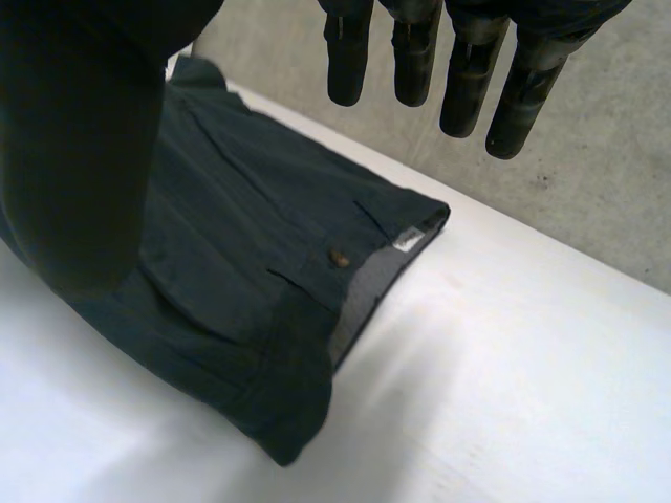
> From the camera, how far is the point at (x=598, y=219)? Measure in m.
0.614 metres
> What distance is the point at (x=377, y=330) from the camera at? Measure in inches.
11.2 inches
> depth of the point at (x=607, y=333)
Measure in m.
0.395 metres
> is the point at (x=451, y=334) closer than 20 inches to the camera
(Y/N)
Y
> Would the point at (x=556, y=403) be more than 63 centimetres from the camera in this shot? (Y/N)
N
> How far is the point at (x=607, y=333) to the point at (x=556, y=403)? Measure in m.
0.169 metres
